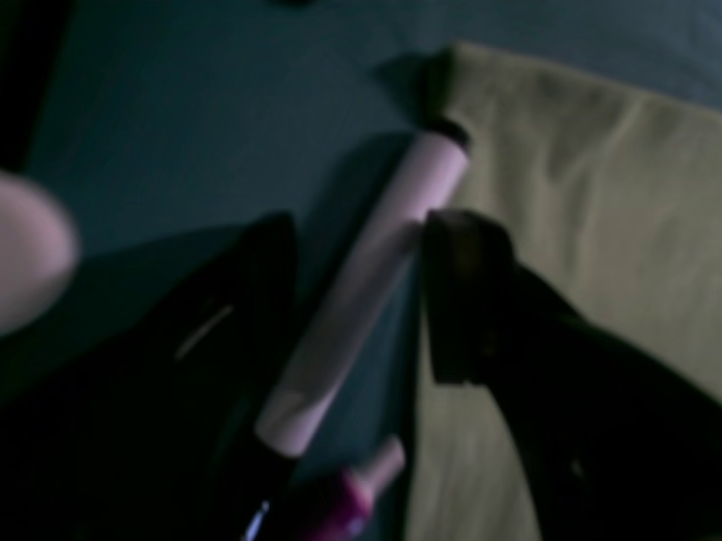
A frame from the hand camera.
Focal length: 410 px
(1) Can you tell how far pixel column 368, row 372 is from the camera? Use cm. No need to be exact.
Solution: It's roughly 13 centimeters from the lens.
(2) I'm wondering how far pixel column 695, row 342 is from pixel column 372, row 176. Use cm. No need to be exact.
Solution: Roughly 19 centimeters in a straight line.
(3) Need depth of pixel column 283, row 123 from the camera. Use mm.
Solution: Around 117 millimeters.
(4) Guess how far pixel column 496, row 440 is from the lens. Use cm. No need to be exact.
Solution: Somewhere near 16 centimeters.
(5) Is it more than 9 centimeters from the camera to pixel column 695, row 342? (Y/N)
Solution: Y.
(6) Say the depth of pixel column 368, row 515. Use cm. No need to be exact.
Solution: Estimated at 14 centimeters.
